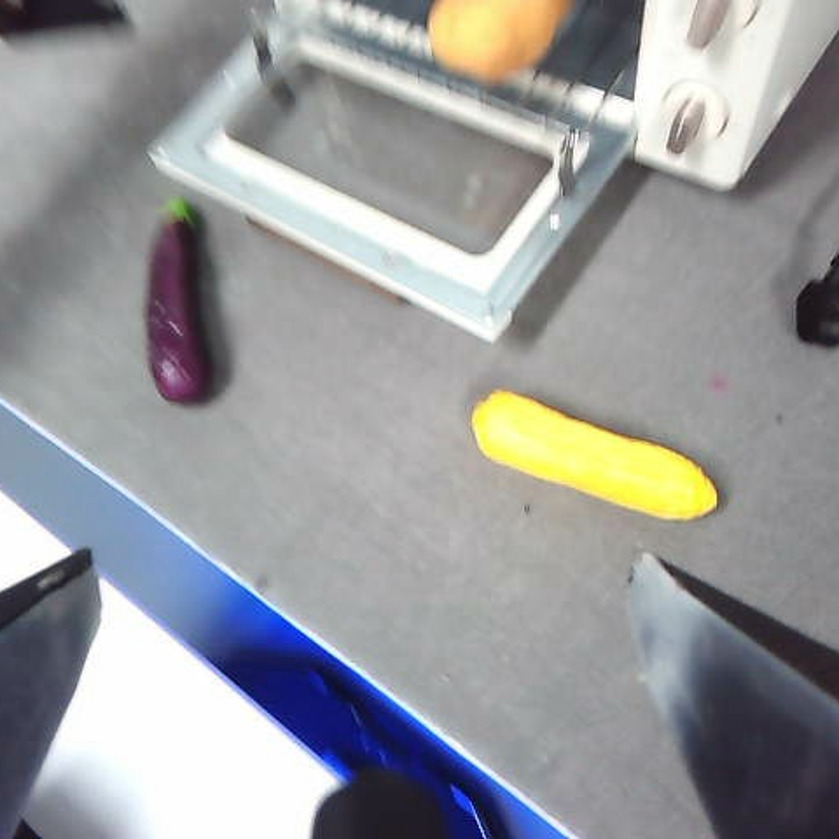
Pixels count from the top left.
With the camera held level facing south, which way from centre lies the eggplant, east or west?
East
After mirroring the image top-to-bottom, is the eggplant on the left or right side?
Left
